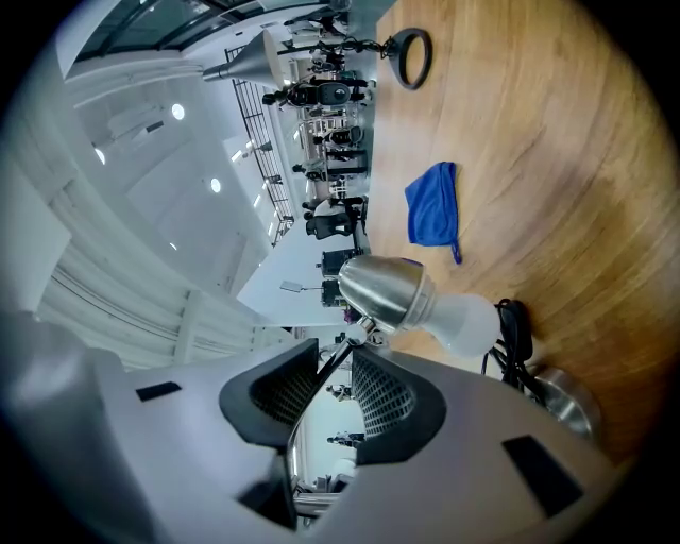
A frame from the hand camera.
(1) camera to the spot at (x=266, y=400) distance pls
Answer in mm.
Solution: Around 61 millimetres.
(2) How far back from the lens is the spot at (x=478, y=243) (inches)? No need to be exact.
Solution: 7 inches.
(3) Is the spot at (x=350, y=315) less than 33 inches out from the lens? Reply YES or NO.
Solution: NO.
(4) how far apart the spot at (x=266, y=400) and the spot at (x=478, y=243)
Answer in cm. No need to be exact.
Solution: About 27 centimetres, straight-line.
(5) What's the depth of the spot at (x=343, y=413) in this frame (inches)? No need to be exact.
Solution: Looks like 150 inches.
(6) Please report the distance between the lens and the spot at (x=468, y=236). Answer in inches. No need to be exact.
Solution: It's roughly 8 inches from the lens.
